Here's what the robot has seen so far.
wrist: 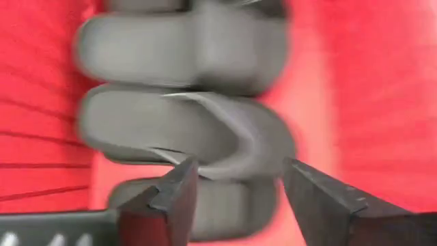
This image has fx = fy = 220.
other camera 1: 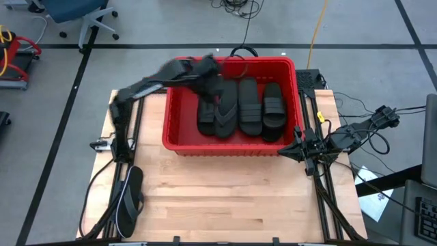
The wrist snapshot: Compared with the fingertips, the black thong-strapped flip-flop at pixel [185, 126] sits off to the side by 55 mm left.
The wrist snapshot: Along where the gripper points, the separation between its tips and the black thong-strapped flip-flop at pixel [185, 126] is 166 mm.
